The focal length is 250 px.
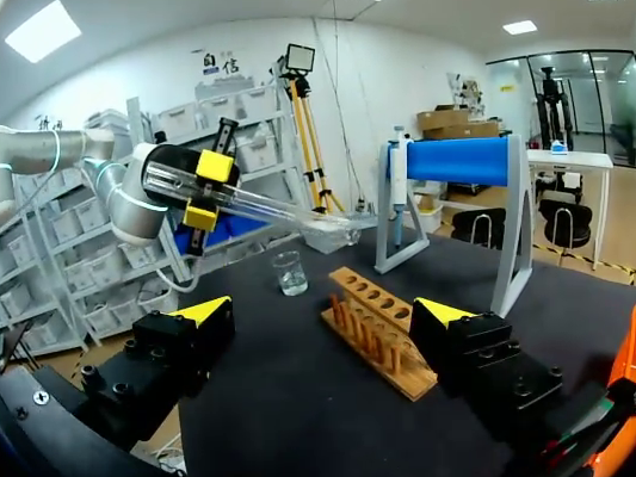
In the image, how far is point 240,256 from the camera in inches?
85.45

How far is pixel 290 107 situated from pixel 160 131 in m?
1.102

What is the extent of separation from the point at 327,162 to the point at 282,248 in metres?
2.011

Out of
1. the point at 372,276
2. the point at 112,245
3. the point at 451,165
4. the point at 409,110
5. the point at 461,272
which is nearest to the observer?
the point at 451,165

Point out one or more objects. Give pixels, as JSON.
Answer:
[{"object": "tube", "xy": [276, 208]}, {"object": "glass beaker", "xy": [291, 274]}]

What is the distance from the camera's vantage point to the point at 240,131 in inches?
78.36

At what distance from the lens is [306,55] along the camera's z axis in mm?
1513

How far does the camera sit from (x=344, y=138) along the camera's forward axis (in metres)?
2.655

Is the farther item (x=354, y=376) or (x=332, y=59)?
(x=332, y=59)

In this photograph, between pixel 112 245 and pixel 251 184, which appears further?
pixel 251 184

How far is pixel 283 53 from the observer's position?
212.6 centimetres

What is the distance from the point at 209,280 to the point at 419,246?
60.5cm

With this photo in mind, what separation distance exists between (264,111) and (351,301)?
5.790 feet

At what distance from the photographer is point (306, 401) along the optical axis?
0.959 ft

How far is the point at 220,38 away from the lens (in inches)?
71.03

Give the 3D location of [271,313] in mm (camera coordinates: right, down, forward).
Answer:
(-98, 158, 510)

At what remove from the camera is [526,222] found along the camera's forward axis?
30.7 cm

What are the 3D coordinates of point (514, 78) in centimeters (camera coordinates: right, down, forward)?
(436.3, -338.4, 337.4)
